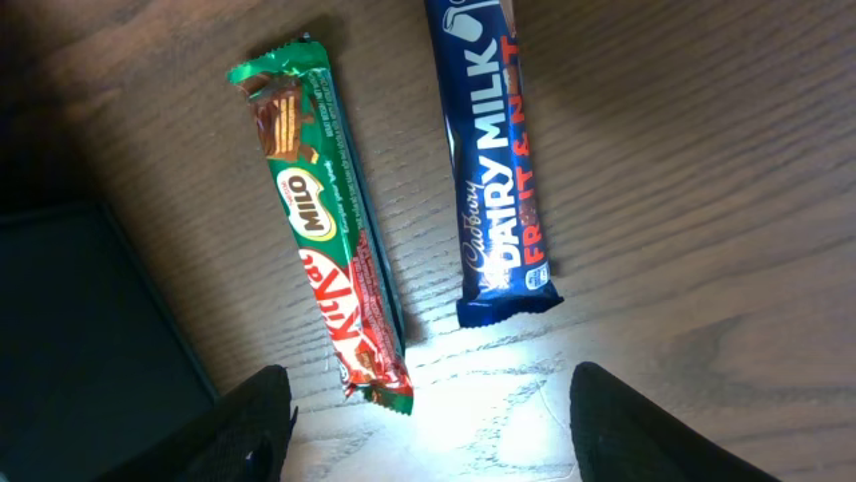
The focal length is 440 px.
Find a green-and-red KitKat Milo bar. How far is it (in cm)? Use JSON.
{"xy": [284, 81], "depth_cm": 14.5}
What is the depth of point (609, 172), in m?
0.156
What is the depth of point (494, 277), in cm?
15.3
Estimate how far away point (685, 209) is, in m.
0.156
